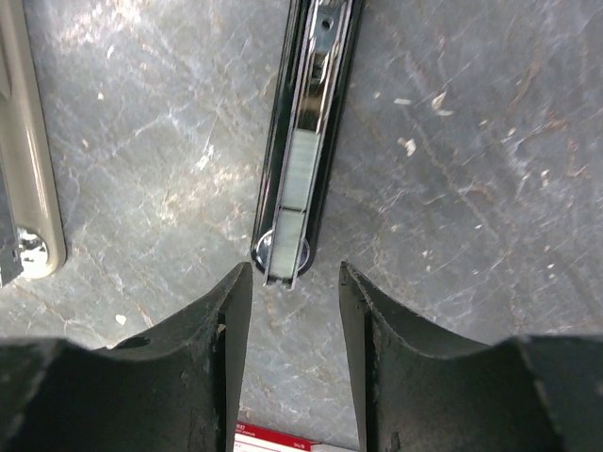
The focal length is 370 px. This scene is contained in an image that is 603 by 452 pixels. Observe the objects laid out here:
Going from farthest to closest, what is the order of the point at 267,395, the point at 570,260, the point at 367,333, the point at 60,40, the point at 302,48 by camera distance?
the point at 267,395 > the point at 570,260 > the point at 60,40 > the point at 302,48 > the point at 367,333

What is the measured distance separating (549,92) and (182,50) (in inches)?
6.99

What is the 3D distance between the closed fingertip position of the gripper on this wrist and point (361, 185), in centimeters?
7.2

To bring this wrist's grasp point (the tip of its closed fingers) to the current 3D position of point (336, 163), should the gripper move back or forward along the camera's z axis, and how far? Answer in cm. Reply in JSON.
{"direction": "forward", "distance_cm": 4.3}

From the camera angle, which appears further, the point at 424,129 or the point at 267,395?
the point at 267,395

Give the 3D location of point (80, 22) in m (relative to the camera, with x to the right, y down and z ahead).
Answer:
(-0.099, -0.093, 0.165)

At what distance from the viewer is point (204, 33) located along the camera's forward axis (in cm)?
16.7

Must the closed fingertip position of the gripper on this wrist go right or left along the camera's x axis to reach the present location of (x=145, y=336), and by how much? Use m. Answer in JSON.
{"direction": "left", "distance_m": 0.031}

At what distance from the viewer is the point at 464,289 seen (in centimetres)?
22.5

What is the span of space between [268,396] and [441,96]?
0.224 meters

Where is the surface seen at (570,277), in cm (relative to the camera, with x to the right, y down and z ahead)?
(16.5, 3.1, 22.2)

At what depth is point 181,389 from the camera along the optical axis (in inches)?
2.35

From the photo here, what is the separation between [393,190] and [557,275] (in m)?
0.119

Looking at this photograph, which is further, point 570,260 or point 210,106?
point 570,260

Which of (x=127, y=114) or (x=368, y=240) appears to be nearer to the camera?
(x=127, y=114)

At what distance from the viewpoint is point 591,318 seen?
0.772 ft

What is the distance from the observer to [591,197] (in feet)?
0.657

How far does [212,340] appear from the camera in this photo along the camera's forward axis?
3.21 inches

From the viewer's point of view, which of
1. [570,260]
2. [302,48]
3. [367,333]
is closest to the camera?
[367,333]

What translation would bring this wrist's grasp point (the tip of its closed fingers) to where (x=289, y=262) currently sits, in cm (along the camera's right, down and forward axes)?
(-0.3, 0.0, 3.5)

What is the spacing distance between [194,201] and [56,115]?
79mm

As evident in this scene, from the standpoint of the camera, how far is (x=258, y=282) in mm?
222

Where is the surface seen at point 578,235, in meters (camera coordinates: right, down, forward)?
(0.161, 0.005, 0.210)

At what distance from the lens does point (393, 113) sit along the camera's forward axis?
7.16 inches

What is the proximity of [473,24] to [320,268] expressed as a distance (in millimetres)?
145

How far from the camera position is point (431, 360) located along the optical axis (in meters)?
0.050

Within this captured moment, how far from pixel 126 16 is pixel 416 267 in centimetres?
19.7
